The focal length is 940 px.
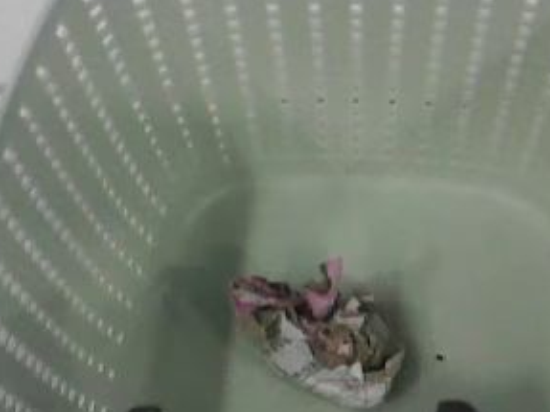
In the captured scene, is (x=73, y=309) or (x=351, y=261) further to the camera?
(x=351, y=261)

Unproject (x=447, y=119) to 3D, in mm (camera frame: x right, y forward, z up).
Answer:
(49, 265, 24)

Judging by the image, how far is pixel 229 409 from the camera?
25.2cm

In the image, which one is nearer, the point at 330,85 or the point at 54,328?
the point at 54,328

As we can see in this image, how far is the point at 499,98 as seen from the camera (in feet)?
0.829

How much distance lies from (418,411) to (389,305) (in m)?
0.031

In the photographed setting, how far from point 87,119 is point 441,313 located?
0.359 ft

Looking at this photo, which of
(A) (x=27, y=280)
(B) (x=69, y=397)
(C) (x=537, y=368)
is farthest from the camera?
(C) (x=537, y=368)

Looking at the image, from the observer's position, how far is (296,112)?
0.888ft

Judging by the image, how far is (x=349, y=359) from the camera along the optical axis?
23.3cm

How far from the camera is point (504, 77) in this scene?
0.246 m

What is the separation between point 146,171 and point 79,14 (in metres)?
0.054

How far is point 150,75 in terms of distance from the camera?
245 mm

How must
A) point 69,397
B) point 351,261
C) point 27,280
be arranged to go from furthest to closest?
point 351,261
point 69,397
point 27,280

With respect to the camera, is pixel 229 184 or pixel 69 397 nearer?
pixel 69 397

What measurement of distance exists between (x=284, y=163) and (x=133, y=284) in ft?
0.195

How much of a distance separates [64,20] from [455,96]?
0.348 feet

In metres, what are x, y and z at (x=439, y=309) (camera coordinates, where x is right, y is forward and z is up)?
(0.046, 0.261, -0.029)

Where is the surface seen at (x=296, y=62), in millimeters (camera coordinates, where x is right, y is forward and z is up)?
(6, 255, 39)

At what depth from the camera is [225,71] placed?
257mm

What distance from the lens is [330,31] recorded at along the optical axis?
0.245 m

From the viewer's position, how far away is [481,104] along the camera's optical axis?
0.257 metres

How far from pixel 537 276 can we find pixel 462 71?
2.43 inches
